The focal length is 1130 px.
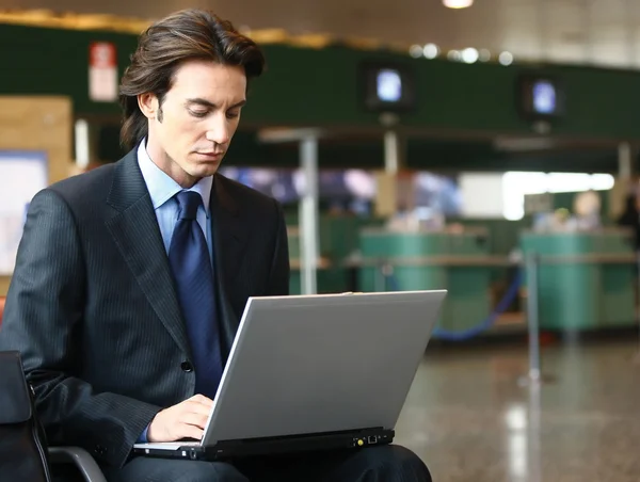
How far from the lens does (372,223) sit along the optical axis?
39.1 feet

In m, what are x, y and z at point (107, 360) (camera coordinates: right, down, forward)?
(-0.39, 0.22, 2.07)

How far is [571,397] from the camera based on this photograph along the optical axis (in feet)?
22.9

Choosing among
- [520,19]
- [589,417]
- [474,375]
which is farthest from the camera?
[520,19]

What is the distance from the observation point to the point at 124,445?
197 cm

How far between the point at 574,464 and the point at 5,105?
2.89 m

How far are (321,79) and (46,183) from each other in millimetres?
6732

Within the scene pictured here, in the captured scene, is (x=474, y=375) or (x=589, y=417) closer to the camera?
(x=589, y=417)

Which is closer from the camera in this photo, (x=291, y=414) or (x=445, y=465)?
(x=291, y=414)

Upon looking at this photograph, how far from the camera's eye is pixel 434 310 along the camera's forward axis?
198 cm

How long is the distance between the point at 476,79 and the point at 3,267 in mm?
8606

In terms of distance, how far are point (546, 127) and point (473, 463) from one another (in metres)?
8.51

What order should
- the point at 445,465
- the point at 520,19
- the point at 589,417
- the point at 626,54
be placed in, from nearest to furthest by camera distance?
1. the point at 445,465
2. the point at 589,417
3. the point at 520,19
4. the point at 626,54

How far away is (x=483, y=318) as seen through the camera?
11.2m

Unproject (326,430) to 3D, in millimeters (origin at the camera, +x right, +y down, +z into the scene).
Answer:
(12, 332, 1974)

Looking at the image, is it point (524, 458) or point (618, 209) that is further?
point (618, 209)

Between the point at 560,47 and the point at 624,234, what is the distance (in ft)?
6.90

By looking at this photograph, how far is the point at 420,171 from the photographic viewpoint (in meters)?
14.9

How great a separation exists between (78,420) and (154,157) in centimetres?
54

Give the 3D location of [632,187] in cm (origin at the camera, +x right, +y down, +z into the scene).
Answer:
(365, -63, 1319)

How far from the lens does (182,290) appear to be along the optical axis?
214 cm

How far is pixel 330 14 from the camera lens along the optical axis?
9859 mm

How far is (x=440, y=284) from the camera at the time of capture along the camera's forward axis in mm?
10828
